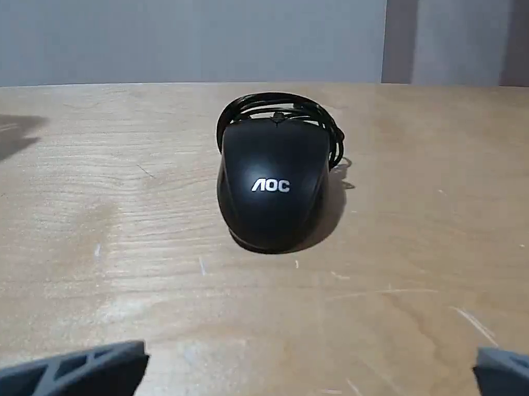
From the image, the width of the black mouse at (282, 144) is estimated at 2.2 inches.
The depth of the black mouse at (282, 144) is 9.8 inches.
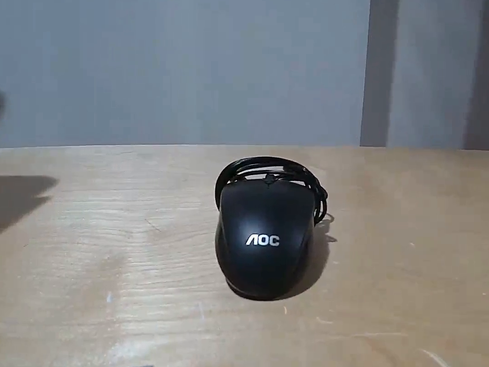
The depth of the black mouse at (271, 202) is 9.9 inches.
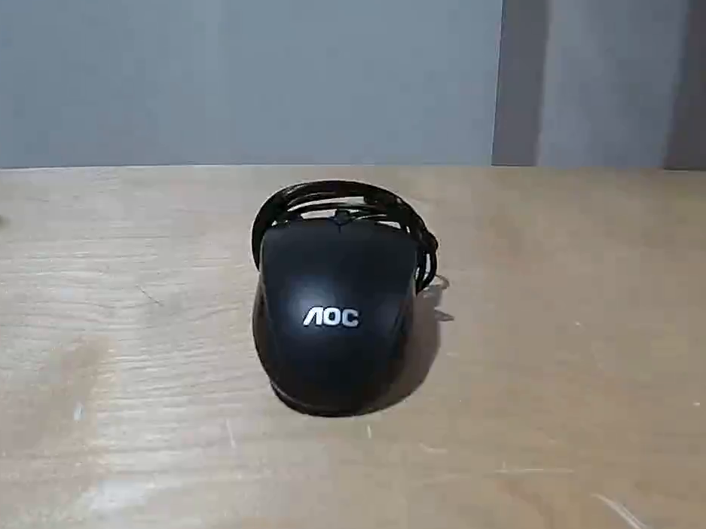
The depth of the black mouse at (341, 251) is 10.0 inches.
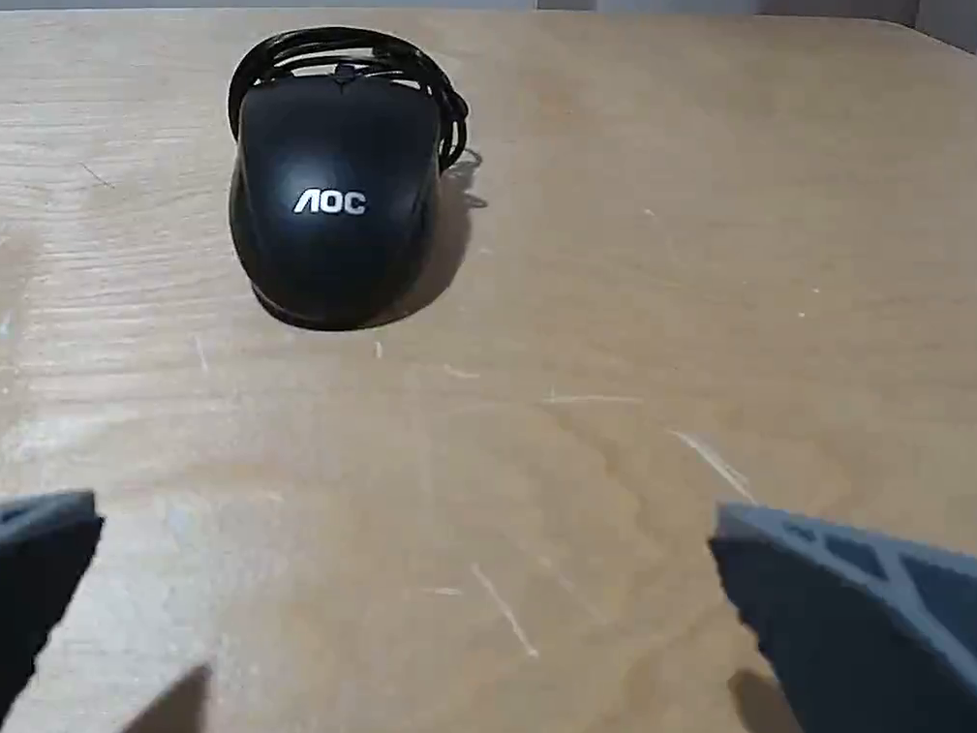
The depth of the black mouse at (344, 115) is 10.0 inches.
